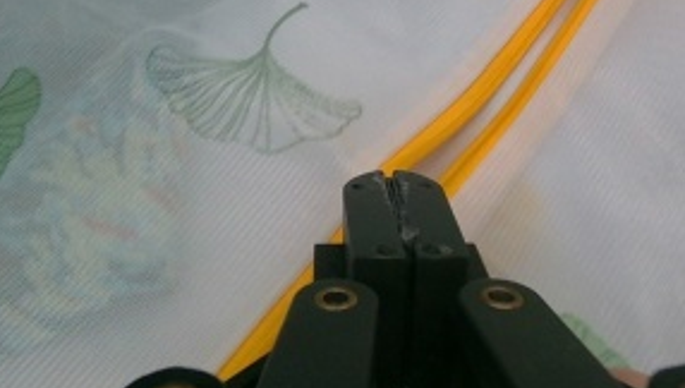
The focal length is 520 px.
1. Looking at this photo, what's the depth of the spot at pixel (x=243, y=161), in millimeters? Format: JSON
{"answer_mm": 138}
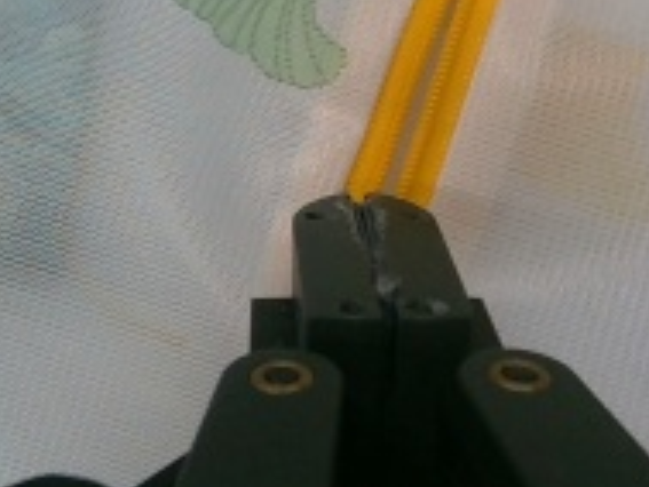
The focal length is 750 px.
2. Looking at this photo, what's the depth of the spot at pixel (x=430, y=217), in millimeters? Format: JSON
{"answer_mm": 111}
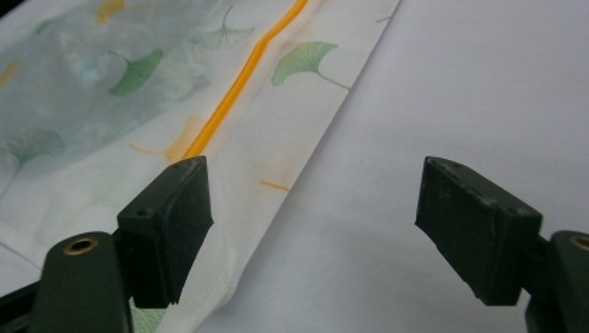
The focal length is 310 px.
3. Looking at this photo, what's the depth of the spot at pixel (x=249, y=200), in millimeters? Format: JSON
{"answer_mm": 176}
